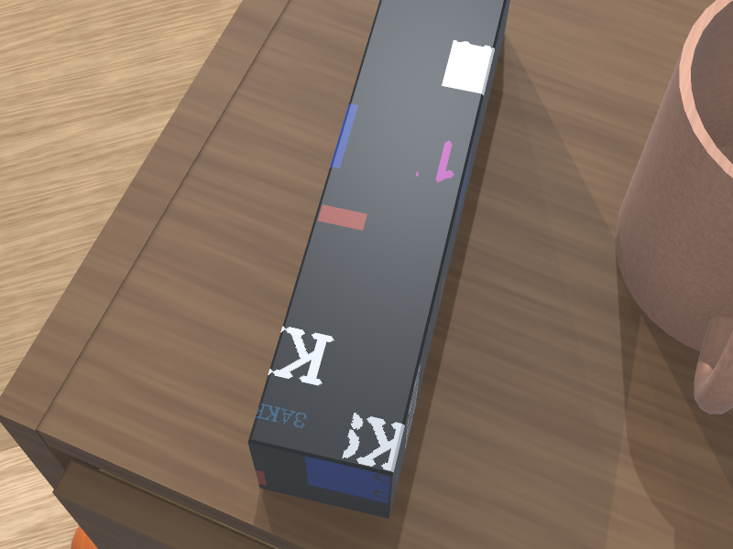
**Question:** i need the depth for the box @ 378,257
Measure in cm. Tell me briefly.
**Answer:** Looks like 34.0 centimetres.

**Question:** distance camera the point at 248,390
Measure in cm. Tell me briefly.
**Answer:** About 36.8 centimetres.

**Question:** Measure how much further back the point at 32,267 is relative to the point at 512,5. Measure in cm. Tell me briefly.
**Answer:** Looks like 156.8 centimetres.

